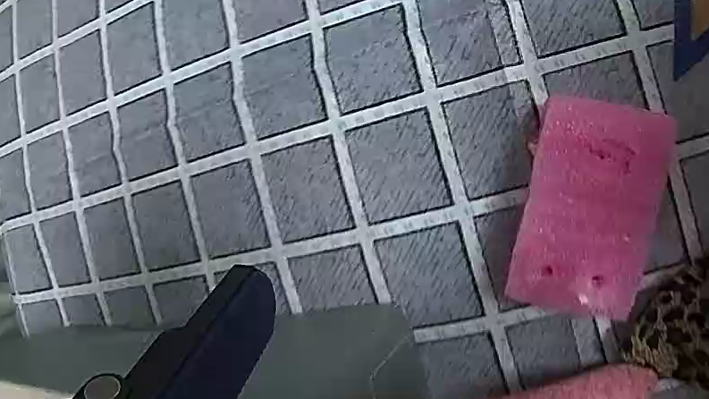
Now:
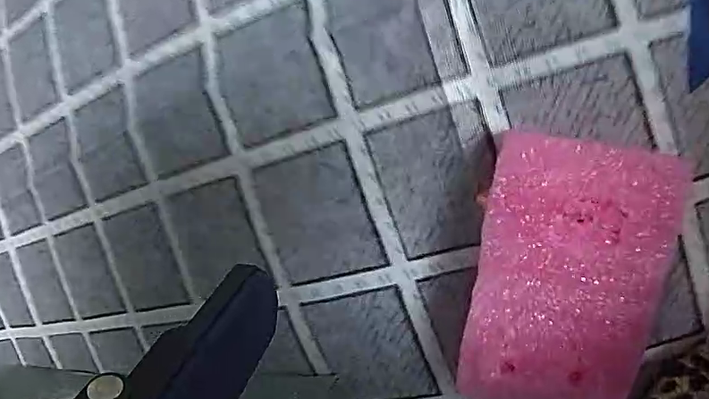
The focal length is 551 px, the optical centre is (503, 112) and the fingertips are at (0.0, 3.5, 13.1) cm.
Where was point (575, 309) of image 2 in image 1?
[597, 226]
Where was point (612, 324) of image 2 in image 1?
[623, 243]
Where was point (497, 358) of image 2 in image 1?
[540, 262]
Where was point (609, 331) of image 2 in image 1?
[620, 248]
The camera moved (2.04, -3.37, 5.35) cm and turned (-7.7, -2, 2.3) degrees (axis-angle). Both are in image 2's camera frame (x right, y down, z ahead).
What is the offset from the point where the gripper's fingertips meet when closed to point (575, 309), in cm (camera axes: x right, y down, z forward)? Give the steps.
In image 1: (597, 226)
Lens distortion: small
With the camera's turn undone = (597, 226) rotated by (7.7, 2, -2.3) degrees = (618, 147)
Parallax in y = 147 - 309 = -162 px
Pixels from centre = 147 - 112 = 35 px
Depth = (focal length × move down - pixels from centre × move ahead) / parallax = (551 × (-3.37) - 35 × 5.35) / (-162) = (-1856.87 - 187.25) / (-162) = -2044.12 / (-162) = 12.6 cm
Right of the camera ≈ 1.7 cm
Down from the camera ≈ 4.8 cm
Offset = (right, down, depth) - fingertips = (1.7, 4.8, 12.6) - (0.0, 3.5, 13.1) = (1.7, 1.3, -0.5) cm
Would the fingertips close on that exact spot? maybe
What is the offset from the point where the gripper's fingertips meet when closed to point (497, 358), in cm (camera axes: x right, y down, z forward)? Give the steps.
In image 1: (540, 262)
Lens distortion: large, but it mostly cancels out here
With the camera's turn undone = (540, 262) rotated by (7.7, 2, -2.3) degrees = (563, 183)
Parallax in y = 183 - 358 = -175 px
Pixels from centre = 183 - 112 = 71 px
Depth = (focal length × move down - pixels from centre × move ahead) / parallax = (551 × (-3.37) - 71 × 5.35) / (-175) = (-1856.87 - 379.85) / (-175) = -2236.72 / (-175) = 12.8 cm
Right of the camera ≈ -0.2 cm
Down from the camera ≈ 6.1 cm
Offset = (right, down, depth) - fingertips = (-0.2, 6.1, 12.8) - (0.0, 3.5, 13.1) = (-0.2, 2.6, -0.3) cm
Would the fingertips close on that exact spot? no
